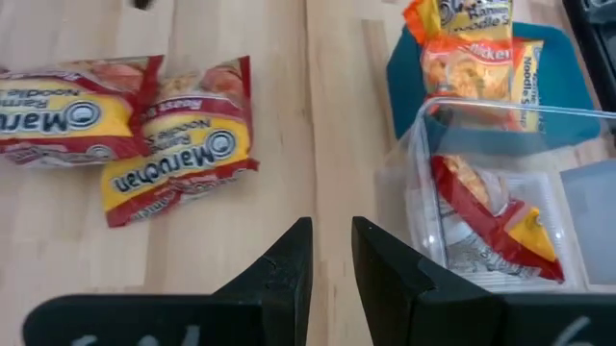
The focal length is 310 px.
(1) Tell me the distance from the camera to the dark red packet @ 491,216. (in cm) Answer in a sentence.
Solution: The camera is separated from the dark red packet @ 491,216 by 19.4 centimeters.
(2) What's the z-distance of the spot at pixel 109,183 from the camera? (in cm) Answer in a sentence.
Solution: Relative to the camera, the spot at pixel 109,183 sits at a depth of 22.7 centimeters.
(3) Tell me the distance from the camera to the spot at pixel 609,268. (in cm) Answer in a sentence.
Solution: The z-distance from the camera to the spot at pixel 609,268 is 29.1 centimeters.
